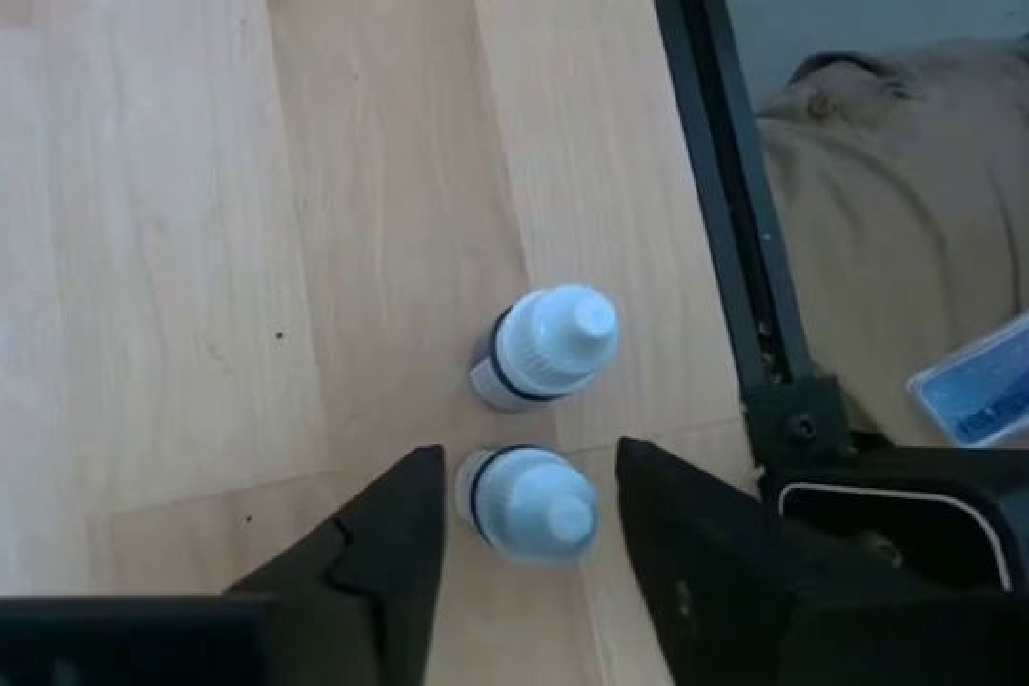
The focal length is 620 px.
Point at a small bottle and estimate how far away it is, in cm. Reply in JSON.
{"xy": [547, 345], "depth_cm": 9.0}
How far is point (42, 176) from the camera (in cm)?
12.0
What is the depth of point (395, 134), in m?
0.134
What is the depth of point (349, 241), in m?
0.129
